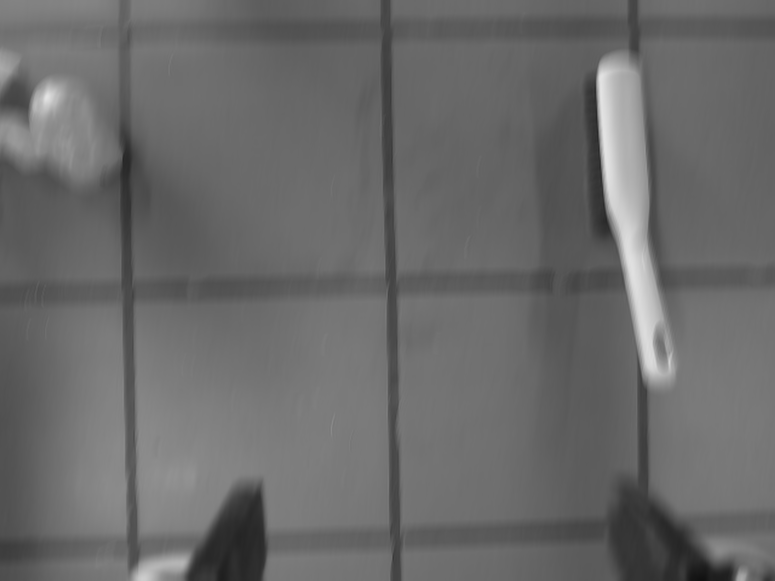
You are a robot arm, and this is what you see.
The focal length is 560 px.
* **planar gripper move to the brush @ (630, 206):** 18.7 cm to the right, then 9.7 cm up
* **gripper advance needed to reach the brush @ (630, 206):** 32.4 cm
